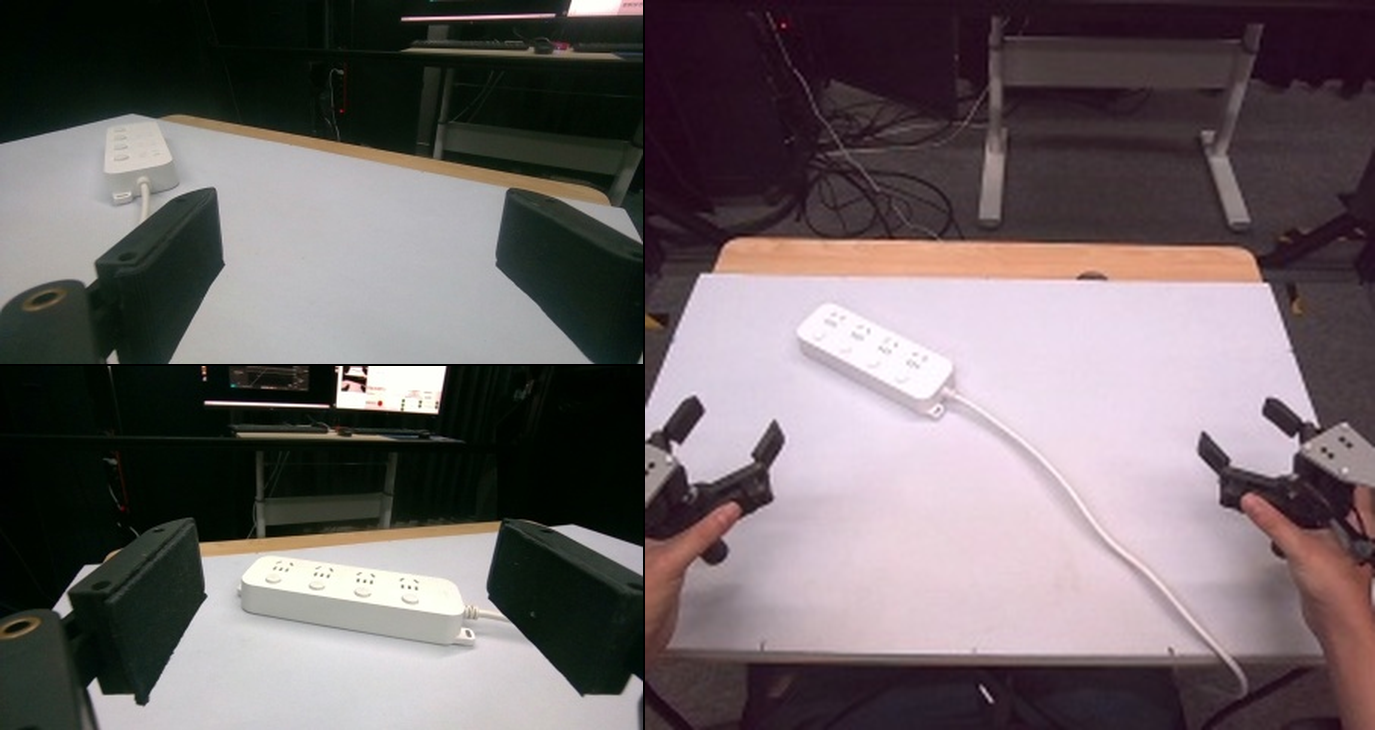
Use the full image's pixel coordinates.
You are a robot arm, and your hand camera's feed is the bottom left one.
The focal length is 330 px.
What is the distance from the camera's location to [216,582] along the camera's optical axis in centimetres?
37.5

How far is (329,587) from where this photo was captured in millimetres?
309

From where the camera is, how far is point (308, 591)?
11.80 inches

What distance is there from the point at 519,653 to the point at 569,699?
1.95 inches

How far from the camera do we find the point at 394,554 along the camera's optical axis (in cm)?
47.1

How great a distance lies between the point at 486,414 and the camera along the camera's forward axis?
2308 mm

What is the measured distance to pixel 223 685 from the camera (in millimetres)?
233

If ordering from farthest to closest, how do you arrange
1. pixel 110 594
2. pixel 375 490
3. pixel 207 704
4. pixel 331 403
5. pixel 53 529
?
pixel 375 490 > pixel 331 403 > pixel 53 529 > pixel 207 704 > pixel 110 594

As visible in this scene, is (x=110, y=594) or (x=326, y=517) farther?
(x=326, y=517)

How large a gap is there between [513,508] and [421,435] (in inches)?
21.44

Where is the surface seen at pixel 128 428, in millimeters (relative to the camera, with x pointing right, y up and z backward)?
(-1054, 650, -1779)

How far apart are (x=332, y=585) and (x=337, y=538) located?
0.849 ft

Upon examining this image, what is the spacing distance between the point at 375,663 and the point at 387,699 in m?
0.035

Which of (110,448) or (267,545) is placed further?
(110,448)

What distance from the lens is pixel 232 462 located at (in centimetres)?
194.5

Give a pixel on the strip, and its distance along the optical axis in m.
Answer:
(352, 596), 0.296 m

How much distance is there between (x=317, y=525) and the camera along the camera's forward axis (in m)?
2.122

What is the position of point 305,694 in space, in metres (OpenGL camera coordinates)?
(-0.011, -0.102, -0.230)
